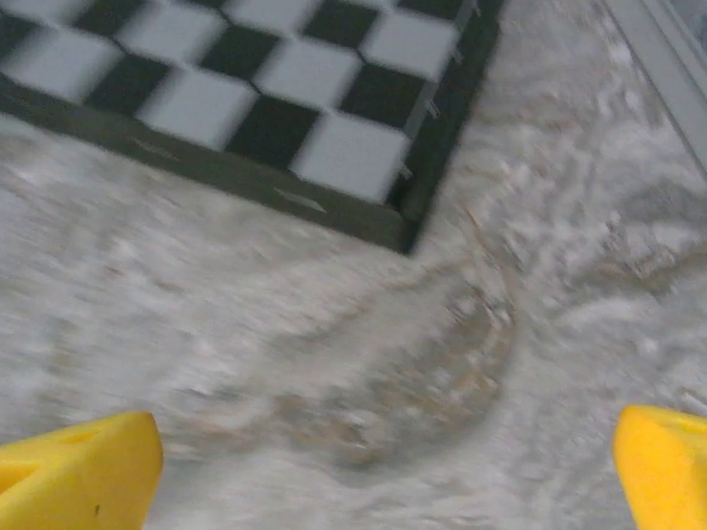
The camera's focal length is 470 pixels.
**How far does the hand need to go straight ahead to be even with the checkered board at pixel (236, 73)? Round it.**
18 centimetres.

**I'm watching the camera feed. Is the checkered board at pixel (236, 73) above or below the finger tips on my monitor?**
Above.

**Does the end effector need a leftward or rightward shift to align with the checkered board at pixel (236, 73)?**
Left.

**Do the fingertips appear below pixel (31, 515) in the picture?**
No.

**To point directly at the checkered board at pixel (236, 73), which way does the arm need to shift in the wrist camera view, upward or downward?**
Up.

